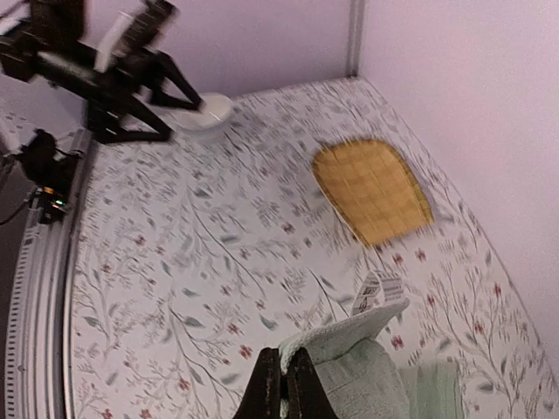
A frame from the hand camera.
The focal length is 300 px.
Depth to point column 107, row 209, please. 47.7 cm
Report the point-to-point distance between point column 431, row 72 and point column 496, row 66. 14.9 cm
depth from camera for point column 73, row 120 65.3 cm
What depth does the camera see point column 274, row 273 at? 39.4 cm
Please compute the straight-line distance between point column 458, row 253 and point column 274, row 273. 27.3 cm
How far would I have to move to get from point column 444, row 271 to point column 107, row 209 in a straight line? 56.1 cm
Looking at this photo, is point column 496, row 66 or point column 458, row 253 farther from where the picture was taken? point column 458, row 253
